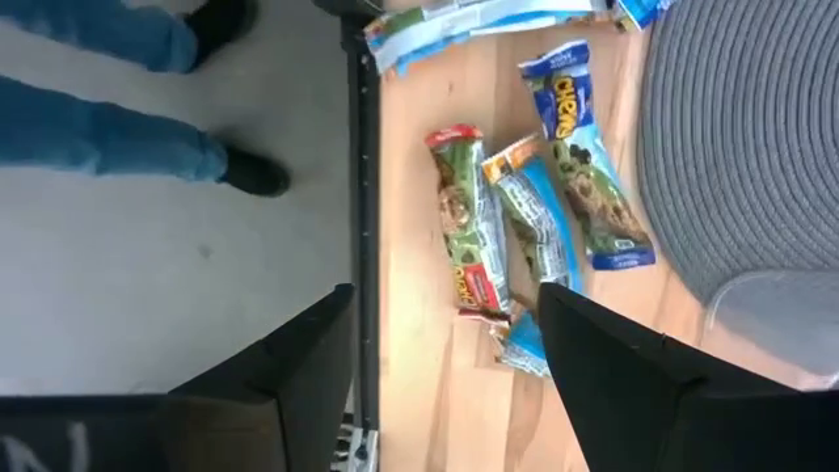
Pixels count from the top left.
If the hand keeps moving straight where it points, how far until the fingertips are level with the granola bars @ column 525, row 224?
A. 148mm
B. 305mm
A

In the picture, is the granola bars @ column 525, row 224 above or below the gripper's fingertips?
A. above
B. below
A

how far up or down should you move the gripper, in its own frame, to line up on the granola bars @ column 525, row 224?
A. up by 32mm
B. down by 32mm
B

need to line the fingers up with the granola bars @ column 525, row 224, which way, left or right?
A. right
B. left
A

